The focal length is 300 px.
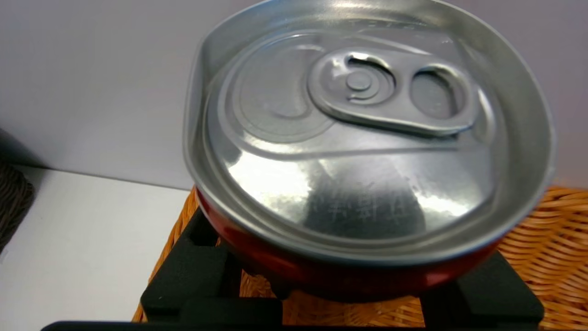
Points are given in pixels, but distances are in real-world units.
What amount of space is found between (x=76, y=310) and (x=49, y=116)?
16.5 cm

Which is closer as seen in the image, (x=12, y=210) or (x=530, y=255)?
(x=530, y=255)

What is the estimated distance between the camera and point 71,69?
0.593ft

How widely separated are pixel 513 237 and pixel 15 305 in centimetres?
39.8

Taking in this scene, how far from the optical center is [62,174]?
0.34 metres

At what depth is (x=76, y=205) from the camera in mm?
315

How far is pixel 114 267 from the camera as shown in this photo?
0.887 feet

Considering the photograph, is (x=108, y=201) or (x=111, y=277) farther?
(x=108, y=201)

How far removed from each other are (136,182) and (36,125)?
3.88 inches

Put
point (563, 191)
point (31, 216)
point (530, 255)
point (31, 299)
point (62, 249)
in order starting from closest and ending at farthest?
point (563, 191), point (530, 255), point (31, 299), point (62, 249), point (31, 216)

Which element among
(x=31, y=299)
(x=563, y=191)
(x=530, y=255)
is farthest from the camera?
(x=31, y=299)

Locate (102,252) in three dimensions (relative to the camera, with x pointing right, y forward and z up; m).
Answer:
(-0.184, 0.280, -0.081)

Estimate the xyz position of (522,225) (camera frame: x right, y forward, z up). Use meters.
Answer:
(0.130, 0.170, -0.033)

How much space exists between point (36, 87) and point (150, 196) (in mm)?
137

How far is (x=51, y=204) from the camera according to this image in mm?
321

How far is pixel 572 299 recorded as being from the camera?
193 mm

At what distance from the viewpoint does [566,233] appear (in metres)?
0.17

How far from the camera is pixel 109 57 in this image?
0.17 meters

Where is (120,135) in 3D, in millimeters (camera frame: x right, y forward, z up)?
(-141, 238, 26)

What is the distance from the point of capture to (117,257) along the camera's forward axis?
0.903 feet

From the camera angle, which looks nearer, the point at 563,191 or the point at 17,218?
the point at 563,191

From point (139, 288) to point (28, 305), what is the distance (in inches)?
4.03

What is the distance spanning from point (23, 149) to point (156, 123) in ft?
0.70
